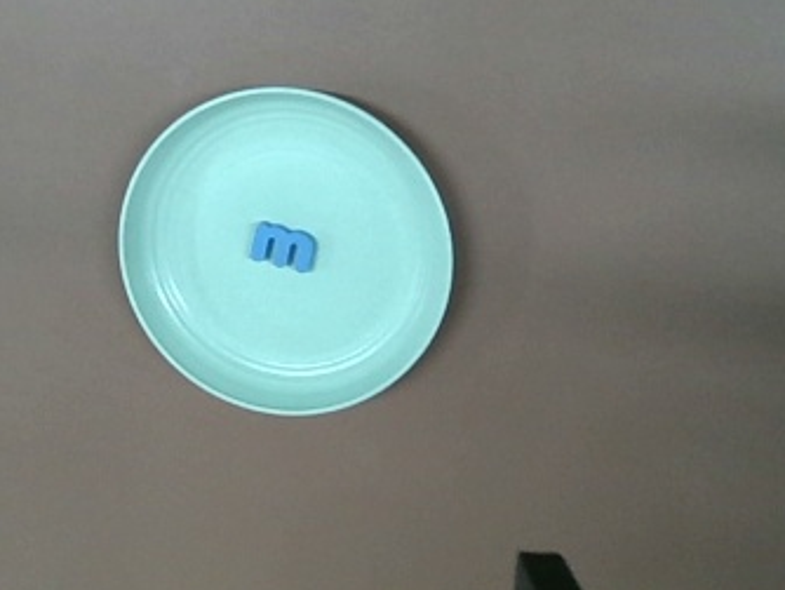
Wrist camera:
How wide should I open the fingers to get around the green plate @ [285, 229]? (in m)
Around 0.199 m
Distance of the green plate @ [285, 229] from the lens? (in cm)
Around 54.8 cm
